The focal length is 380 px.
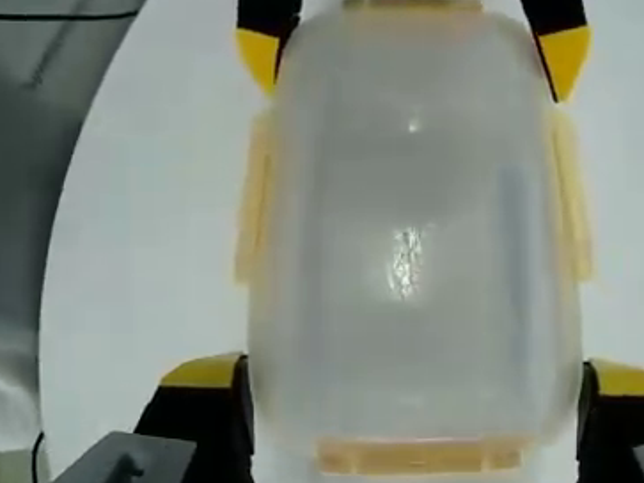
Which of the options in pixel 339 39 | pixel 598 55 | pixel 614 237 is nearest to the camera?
pixel 339 39

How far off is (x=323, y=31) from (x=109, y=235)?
0.617ft

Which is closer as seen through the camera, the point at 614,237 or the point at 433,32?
the point at 433,32

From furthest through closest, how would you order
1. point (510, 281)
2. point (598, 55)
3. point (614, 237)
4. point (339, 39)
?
1. point (598, 55)
2. point (614, 237)
3. point (339, 39)
4. point (510, 281)

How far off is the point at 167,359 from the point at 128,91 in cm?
19.8

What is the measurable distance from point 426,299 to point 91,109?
29.9 cm

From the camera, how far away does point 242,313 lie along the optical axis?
195 mm

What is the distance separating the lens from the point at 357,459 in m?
0.120

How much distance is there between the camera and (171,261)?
21.0 cm

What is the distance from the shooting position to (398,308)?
11.9 centimetres

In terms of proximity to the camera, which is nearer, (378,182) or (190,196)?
(378,182)

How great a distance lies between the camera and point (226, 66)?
0.770ft

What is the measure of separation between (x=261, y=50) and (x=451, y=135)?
0.281 feet

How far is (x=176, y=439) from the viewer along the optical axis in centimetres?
7.3

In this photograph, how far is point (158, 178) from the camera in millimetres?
225

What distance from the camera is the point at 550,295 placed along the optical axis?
0.114 metres

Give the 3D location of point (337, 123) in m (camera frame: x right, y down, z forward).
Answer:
(0.005, -0.041, 0.127)

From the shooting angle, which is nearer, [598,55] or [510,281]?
[510,281]

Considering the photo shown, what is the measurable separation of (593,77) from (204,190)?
0.847 feet

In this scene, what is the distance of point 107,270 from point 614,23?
407 mm

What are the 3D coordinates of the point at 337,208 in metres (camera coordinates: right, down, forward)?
(0.005, -0.011, 0.124)

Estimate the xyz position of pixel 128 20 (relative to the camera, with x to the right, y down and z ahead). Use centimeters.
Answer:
(-21.0, -20.6, 29.5)

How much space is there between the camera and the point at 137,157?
0.234 m
